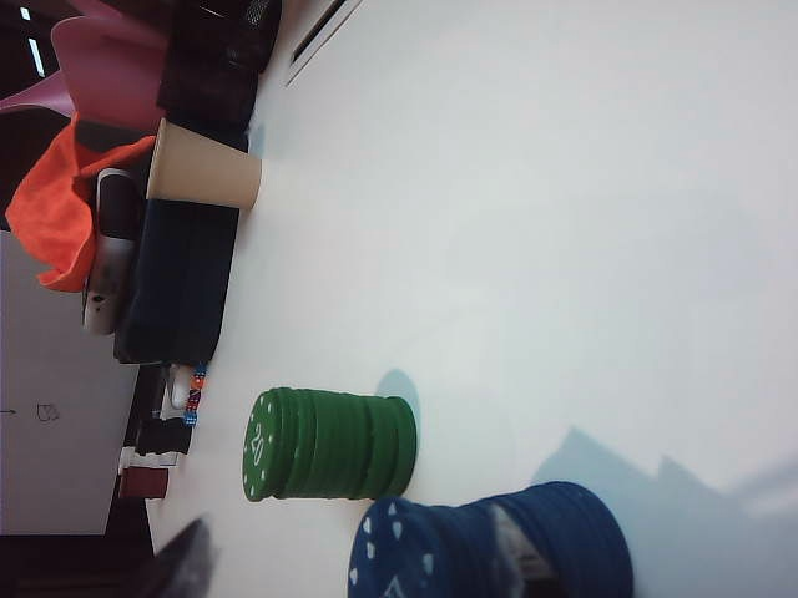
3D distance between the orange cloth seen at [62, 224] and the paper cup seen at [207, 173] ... 199 mm
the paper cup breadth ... 58 mm
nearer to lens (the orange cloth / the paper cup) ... The paper cup
